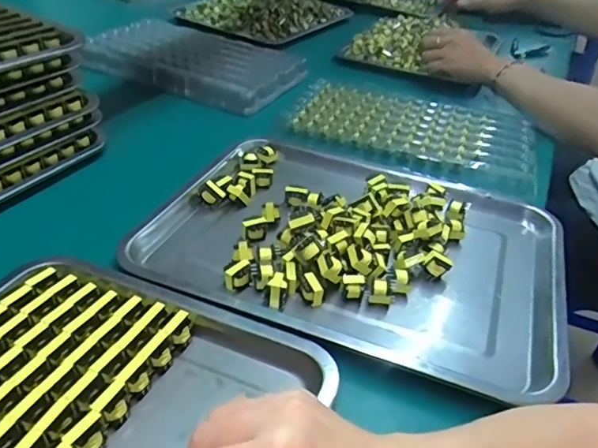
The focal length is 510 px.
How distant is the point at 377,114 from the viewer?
755mm

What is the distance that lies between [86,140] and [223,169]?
171mm

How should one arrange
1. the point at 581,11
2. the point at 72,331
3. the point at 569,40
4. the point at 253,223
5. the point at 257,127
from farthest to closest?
the point at 569,40
the point at 581,11
the point at 257,127
the point at 253,223
the point at 72,331

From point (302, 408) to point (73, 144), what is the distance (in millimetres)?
498

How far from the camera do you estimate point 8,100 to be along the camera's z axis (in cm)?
53.3

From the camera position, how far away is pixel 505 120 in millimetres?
773

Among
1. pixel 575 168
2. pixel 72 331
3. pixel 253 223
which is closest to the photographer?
pixel 72 331

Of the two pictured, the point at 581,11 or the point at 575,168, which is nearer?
the point at 575,168

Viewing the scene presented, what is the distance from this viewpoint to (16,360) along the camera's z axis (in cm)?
35.9

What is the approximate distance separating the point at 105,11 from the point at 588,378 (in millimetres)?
1589

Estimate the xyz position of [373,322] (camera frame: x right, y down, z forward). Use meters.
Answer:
(0.064, 0.084, 0.435)

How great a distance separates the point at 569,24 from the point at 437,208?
92.0cm

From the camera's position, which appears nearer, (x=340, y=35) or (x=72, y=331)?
(x=72, y=331)

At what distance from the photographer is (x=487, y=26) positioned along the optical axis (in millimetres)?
1117

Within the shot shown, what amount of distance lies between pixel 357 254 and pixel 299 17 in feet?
2.631

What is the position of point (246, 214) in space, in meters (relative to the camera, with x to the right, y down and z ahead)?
(-0.059, -0.011, 0.562)

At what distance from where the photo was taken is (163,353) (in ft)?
1.229

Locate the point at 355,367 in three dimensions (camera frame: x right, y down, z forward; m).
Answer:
(0.044, 0.110, 0.388)

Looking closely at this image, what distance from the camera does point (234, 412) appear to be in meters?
0.244

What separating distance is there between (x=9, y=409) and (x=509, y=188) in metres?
0.562

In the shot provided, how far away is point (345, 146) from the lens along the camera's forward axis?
0.688 metres

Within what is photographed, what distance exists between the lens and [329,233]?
509mm

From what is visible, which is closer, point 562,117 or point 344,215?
point 344,215
